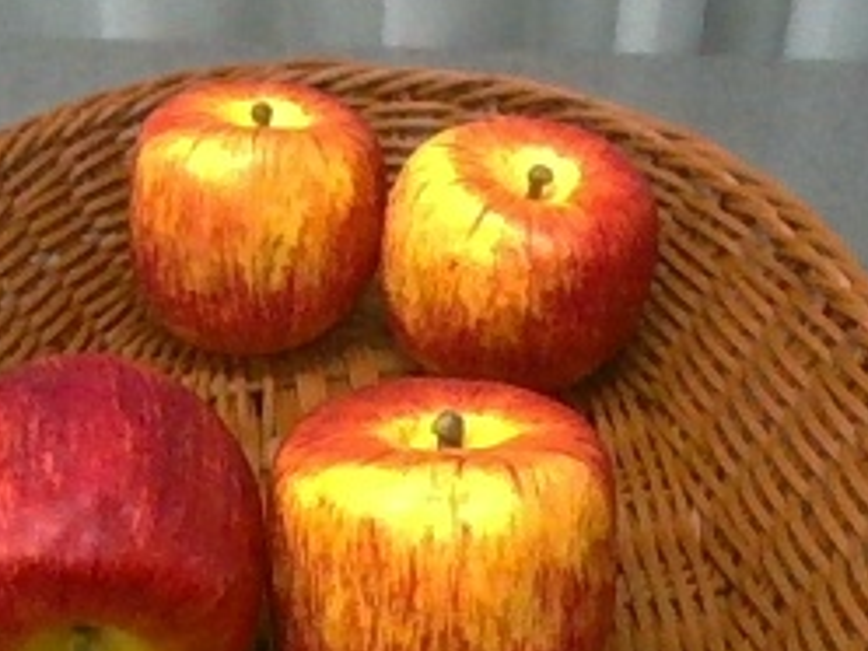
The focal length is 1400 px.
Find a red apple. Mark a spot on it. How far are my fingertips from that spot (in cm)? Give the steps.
Where the fingertips would meet: at (456, 605), depth ≈ 10.2 cm
Red apple: at (253, 211), depth ≈ 35.6 cm
Forward = object depth − fingertip depth = 35.6 − 10.2 = 25.4 cm
Right of the fingertips ≈ -2.9 cm
Down from the fingertips ≈ -4.7 cm
Straight-line distance = √(forward² + right² + down²) = √(25.4² + (-2.9)² + (-4.7)²) = 26.0 cm
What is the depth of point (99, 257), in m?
0.404
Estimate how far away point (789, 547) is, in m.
0.299
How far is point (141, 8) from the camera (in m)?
0.666
